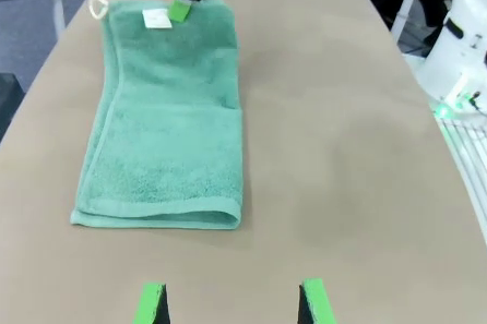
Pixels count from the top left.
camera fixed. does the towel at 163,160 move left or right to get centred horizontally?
right
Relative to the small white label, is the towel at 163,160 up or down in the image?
down
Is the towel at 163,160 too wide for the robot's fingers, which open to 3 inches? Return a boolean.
True
